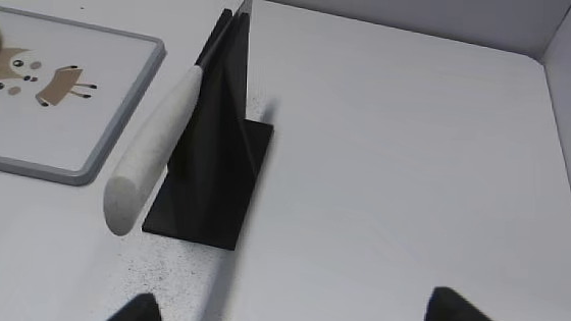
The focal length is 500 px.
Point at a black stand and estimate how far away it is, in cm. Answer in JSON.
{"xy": [201, 204], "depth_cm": 39.1}
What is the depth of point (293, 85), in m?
0.556
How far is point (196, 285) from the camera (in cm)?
39.1
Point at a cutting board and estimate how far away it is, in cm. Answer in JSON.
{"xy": [60, 84], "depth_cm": 50.4}
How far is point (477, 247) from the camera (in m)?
0.448
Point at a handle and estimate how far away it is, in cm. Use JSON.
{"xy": [131, 183], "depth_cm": 25.8}
